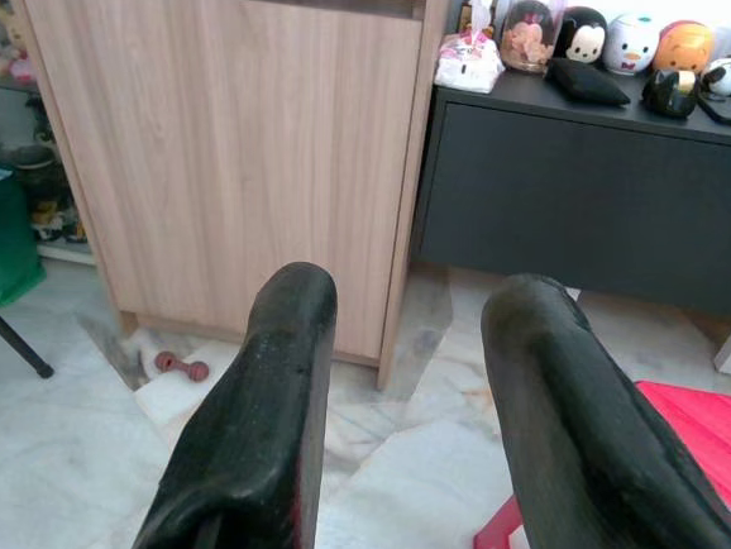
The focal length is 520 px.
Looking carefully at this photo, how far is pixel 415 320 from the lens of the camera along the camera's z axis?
119.6cm

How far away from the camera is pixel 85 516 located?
30.83 inches

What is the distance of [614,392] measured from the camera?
6.5cm

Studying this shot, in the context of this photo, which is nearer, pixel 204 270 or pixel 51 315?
pixel 204 270

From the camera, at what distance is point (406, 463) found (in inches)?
35.26

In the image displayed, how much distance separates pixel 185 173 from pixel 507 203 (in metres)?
0.54

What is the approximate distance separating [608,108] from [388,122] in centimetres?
39.7

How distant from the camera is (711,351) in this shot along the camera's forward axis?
3.934 ft

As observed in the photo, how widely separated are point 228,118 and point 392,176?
0.808ft

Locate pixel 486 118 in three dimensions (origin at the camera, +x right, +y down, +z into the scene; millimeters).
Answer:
(194, -252, 829)

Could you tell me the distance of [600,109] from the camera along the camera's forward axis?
2.697 ft

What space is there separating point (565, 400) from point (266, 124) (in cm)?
71.9

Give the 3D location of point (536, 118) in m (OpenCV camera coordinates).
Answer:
(0.273, -0.249, 0.817)

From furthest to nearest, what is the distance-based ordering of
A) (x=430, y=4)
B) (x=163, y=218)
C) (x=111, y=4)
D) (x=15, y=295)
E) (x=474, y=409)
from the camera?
(x=15, y=295), (x=474, y=409), (x=163, y=218), (x=111, y=4), (x=430, y=4)

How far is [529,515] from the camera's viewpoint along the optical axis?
82 millimetres

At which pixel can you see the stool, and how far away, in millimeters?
(711, 428), 466 millimeters

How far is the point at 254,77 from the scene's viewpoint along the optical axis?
68.9 centimetres

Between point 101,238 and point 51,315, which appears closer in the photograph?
point 101,238
